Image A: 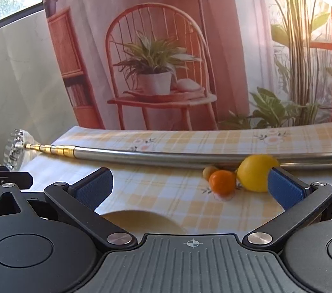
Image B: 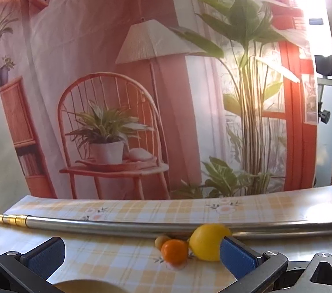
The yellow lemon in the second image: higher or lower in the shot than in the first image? lower
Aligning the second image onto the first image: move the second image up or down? up
